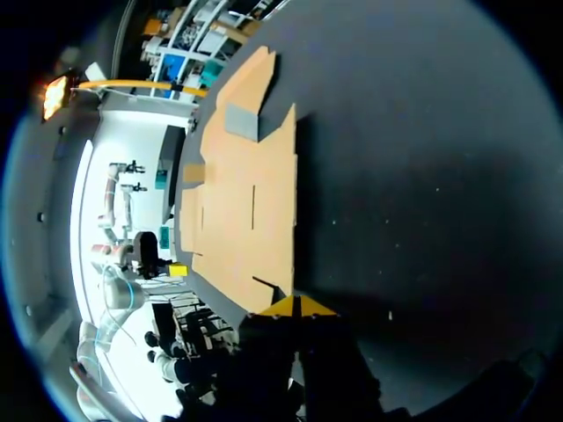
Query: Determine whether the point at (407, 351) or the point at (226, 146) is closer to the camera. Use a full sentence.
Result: Out of the point at (407, 351) and the point at (226, 146), closest to the camera is the point at (407, 351).
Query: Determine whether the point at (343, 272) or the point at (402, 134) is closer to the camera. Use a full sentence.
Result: Out of the point at (343, 272) and the point at (402, 134), closest to the camera is the point at (402, 134).
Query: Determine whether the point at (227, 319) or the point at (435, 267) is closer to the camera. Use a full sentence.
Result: Out of the point at (227, 319) and the point at (435, 267), closest to the camera is the point at (435, 267).
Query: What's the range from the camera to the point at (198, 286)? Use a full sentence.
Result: The image puts the point at (198, 286) at a depth of 36.7 cm.
